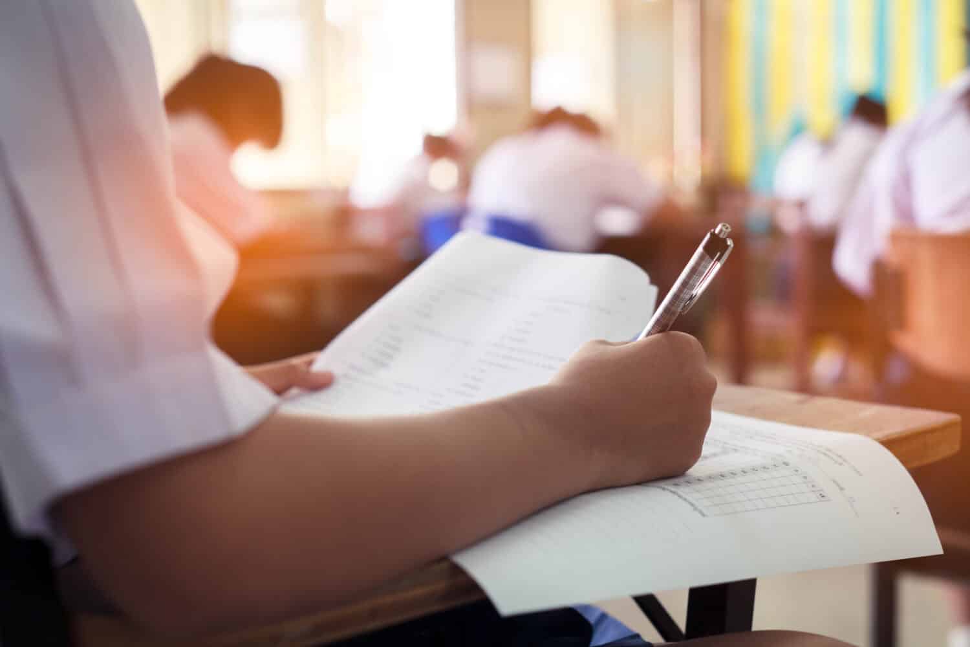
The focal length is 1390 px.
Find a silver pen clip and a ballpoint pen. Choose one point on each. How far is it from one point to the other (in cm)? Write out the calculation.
Silver pen clip: at (713, 268), depth ≈ 57.2 cm
Ballpoint pen: at (692, 279), depth ≈ 57.3 cm
Gap in the image plane ≈ 1.0 cm
Depth gap = 57.3 - 57.2 = 0.1 cm
Straight-line distance = sqrt(gap in the image plane^2 + depth gap^2) = sqrt(1.0^2 + 0.1^2) = 1.0 cm
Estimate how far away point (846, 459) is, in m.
0.597
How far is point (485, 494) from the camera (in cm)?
50.5
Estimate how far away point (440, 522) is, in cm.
49.5
